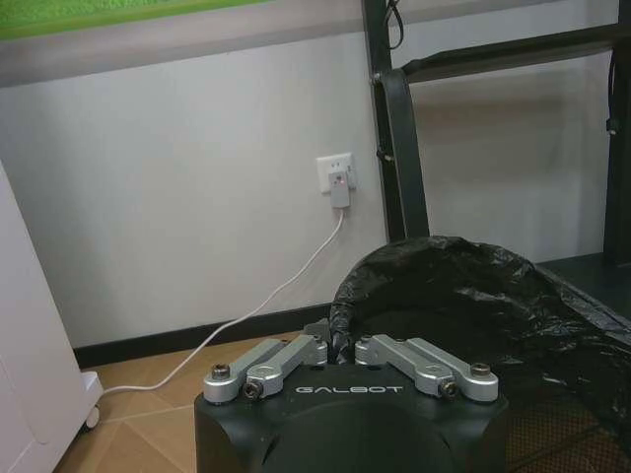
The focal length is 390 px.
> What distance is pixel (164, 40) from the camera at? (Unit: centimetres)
About 82.0 centimetres from the camera.
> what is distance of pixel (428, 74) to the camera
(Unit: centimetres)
Depth: 70.0 centimetres.
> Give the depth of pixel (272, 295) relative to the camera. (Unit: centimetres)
Maybe 98.3 centimetres.
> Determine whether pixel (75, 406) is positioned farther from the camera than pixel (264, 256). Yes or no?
no
